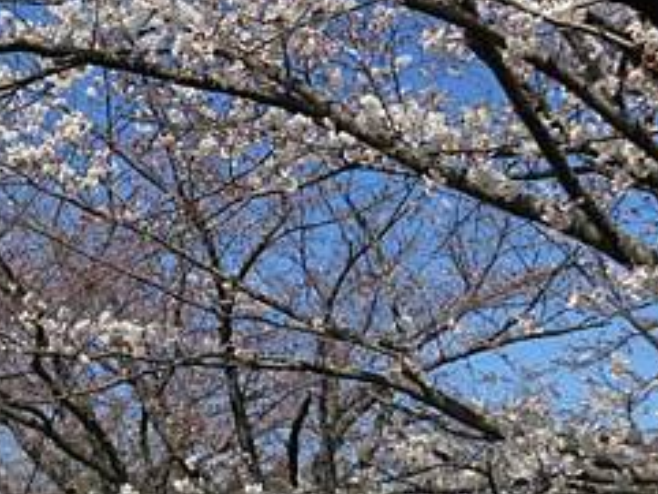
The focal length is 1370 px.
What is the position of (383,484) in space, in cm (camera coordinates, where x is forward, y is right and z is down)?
(1015, 37, 170)

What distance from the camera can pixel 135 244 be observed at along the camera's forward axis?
10.2 metres

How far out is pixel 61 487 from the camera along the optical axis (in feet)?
37.3

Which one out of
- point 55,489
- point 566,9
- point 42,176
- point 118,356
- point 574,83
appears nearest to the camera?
point 566,9

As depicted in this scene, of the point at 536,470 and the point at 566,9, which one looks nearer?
the point at 566,9

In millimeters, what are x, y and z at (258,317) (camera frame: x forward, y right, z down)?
(6875, -356, 351)

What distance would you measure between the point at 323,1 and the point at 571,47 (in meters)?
1.09

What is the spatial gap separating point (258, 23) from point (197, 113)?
166 cm

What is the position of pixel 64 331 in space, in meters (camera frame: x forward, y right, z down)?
(8.08, -1.57, 0.51)

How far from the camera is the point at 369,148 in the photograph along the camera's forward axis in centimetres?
572

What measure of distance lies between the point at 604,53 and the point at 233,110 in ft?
7.06

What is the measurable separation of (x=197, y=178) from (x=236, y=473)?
2.65 metres

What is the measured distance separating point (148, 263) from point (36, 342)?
1410mm

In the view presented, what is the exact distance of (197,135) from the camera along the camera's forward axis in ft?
24.9

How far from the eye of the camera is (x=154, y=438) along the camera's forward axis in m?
11.5

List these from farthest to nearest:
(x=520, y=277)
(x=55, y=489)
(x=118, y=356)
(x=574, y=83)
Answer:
(x=55, y=489) > (x=520, y=277) > (x=118, y=356) > (x=574, y=83)

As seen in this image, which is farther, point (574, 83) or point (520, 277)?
point (520, 277)

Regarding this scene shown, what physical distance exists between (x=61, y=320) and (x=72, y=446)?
2.94m

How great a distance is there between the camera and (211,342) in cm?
925

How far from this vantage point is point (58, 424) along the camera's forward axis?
11449 millimetres

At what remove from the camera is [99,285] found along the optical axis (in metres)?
10.3

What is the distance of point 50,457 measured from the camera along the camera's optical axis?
1170cm
